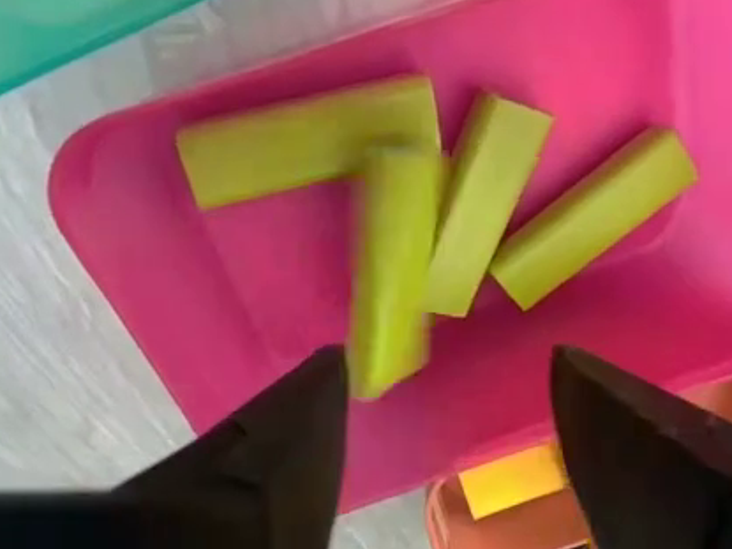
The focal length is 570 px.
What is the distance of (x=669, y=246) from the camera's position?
21.6 cm

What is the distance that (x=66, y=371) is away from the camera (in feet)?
0.72

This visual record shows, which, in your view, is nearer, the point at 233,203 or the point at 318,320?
the point at 233,203

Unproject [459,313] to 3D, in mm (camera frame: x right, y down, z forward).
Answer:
(33, 14, 202)

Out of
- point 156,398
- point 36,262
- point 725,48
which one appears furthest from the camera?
point 156,398

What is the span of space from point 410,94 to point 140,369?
0.14 meters

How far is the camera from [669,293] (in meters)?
0.20

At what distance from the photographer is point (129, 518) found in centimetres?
3.6

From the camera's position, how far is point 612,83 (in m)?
0.19

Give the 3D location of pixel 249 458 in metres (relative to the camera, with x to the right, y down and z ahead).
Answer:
(-0.013, 0.021, 0.065)

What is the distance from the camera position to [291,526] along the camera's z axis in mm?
68

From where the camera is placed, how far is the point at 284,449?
0.07 m

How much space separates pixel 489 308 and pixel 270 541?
170 mm

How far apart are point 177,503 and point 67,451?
0.23 m

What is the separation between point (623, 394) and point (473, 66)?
13.1cm

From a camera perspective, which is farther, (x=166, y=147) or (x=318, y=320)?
(x=318, y=320)

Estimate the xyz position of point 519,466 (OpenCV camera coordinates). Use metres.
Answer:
(0.065, 0.081, 0.239)

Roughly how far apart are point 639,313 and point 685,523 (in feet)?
0.49

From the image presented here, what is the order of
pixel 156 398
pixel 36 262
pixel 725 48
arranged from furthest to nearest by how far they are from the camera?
1. pixel 156 398
2. pixel 36 262
3. pixel 725 48

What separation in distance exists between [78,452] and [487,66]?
8.48 inches

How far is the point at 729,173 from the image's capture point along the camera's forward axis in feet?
0.61

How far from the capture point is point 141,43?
0.556 ft
